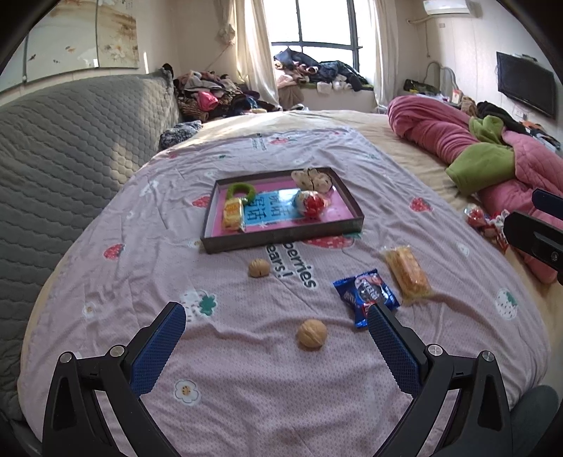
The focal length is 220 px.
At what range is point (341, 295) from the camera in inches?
11.00

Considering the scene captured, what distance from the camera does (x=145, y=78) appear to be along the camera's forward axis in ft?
3.305

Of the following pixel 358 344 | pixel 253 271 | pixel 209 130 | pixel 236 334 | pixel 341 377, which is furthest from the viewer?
pixel 209 130

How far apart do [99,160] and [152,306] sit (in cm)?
73.5

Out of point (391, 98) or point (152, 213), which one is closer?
point (152, 213)

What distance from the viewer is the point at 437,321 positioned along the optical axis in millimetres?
227

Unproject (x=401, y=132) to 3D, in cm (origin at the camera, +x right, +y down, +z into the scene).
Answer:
(58.2, -51.3, 81.3)

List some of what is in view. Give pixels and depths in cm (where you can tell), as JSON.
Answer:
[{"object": "window", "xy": [326, 26]}, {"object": "green ring", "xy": [241, 190]}, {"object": "grey quilted headboard", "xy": [77, 141]}, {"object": "plush toy", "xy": [315, 179], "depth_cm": 45.9}, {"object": "red-and-white egg toy", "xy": [311, 204], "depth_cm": 39.8}, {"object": "dark tray", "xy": [281, 236], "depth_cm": 38.7}]

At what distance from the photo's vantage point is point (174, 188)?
23.11 inches

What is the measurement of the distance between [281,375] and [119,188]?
93.0 centimetres

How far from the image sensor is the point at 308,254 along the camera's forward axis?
36.4 centimetres

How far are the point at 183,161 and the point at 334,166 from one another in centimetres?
55.7

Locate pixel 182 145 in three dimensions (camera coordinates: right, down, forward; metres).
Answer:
(-0.533, -0.536, 1.043)

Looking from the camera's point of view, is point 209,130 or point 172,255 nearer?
point 172,255

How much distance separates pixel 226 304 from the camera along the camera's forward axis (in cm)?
29.6

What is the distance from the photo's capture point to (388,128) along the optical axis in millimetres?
1045

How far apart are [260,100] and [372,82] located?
5.514 feet

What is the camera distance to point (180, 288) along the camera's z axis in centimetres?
32.1
